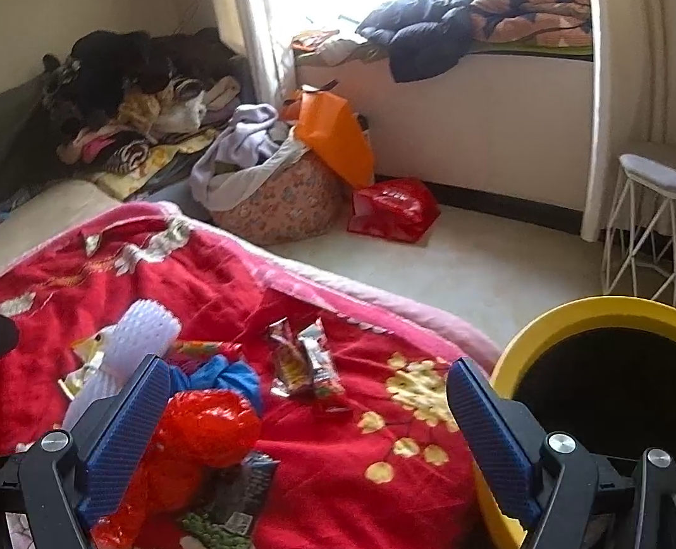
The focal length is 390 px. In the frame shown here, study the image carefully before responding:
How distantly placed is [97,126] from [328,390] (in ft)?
5.340

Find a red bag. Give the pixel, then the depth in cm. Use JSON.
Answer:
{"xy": [394, 211], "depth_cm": 142.0}

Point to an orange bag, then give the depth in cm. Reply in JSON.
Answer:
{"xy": [337, 135], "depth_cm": 141.9}

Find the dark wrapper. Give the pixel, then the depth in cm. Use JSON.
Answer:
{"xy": [236, 508], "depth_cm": 19.3}

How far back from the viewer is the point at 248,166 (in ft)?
4.577

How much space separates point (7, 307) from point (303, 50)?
1.675 meters

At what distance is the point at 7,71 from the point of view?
134.8cm

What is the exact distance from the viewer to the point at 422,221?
1.433 meters

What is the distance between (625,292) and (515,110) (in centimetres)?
71.2

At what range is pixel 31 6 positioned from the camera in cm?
129.6

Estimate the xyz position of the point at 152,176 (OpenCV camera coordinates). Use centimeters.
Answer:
(-80.4, -42.5, 151.0)

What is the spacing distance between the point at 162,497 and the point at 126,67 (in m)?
1.724

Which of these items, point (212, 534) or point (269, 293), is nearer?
point (212, 534)

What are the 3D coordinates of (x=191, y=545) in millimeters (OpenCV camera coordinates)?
(-86, 169, 184)

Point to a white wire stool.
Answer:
(659, 224)

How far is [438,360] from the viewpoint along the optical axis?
301mm

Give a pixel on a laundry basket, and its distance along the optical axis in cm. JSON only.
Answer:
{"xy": [280, 205], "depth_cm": 143.9}

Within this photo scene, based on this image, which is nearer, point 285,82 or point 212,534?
point 212,534

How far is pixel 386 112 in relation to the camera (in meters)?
1.517

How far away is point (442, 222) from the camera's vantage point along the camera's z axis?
1494 mm

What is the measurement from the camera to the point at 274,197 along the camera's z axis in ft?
4.653
